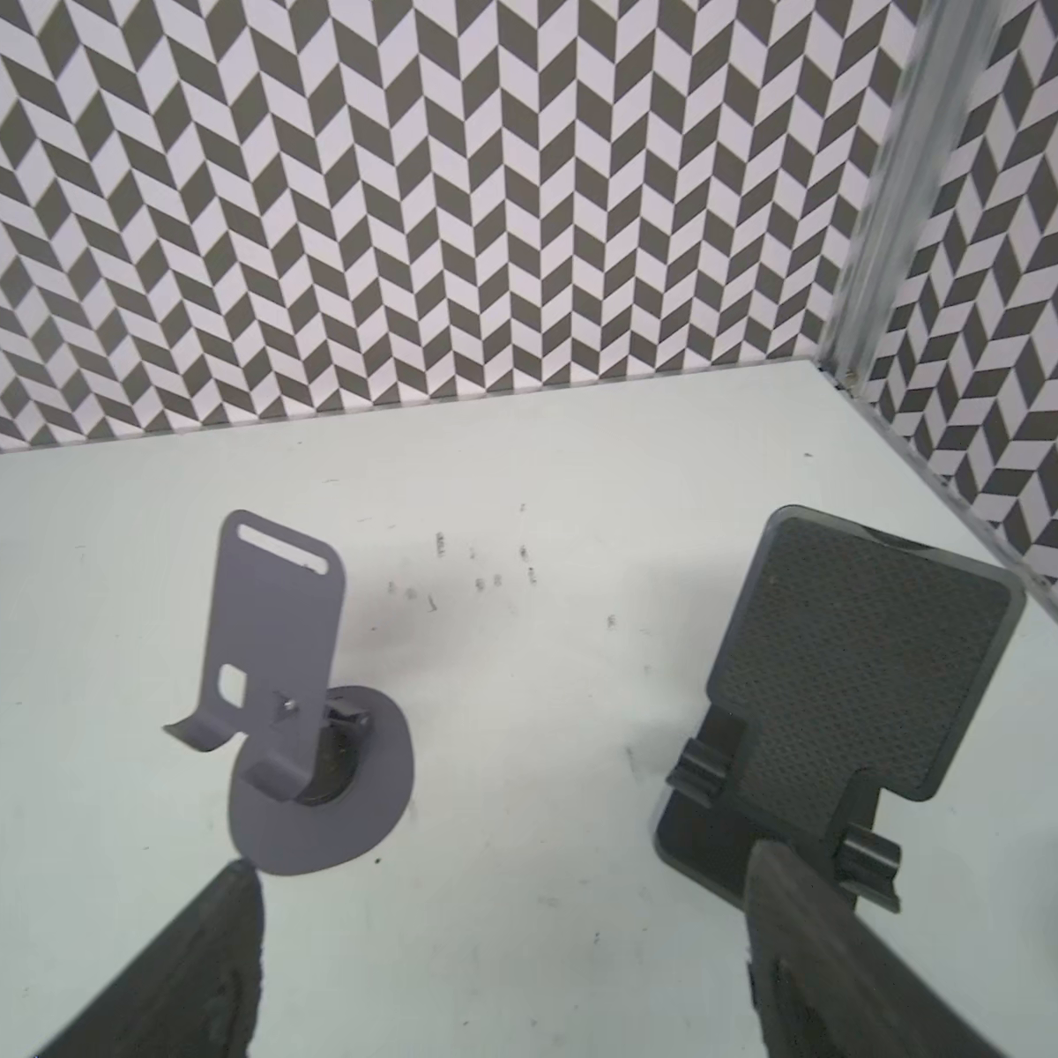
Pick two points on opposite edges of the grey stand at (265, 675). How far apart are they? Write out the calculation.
True span ≈ 12.5 cm
Edges: (217, 558), (341, 861)
Apparent span = √((341 - 217)² + (861 - 558)²) = 327 px
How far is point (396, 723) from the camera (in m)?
0.28
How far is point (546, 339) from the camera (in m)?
0.49
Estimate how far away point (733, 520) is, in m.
0.37
